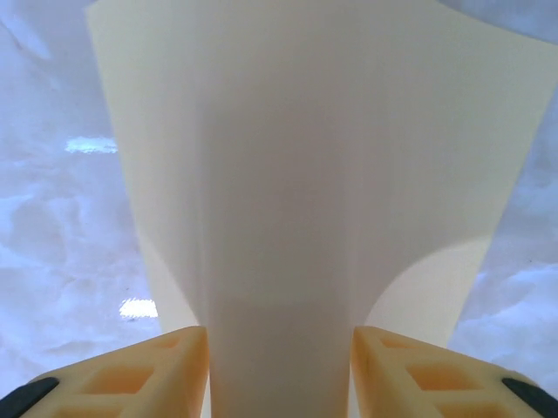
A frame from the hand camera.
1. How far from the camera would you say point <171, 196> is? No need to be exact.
12 cm
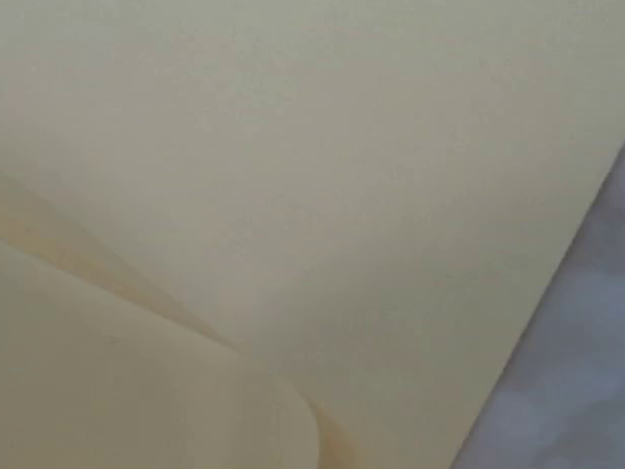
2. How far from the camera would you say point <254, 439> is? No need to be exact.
9 cm
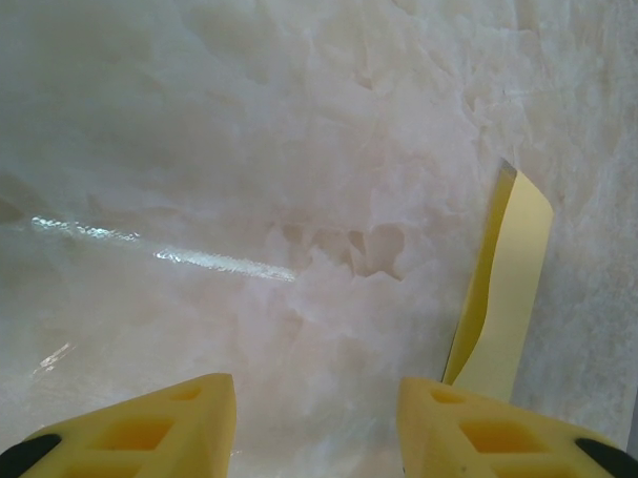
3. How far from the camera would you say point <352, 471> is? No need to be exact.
21 cm
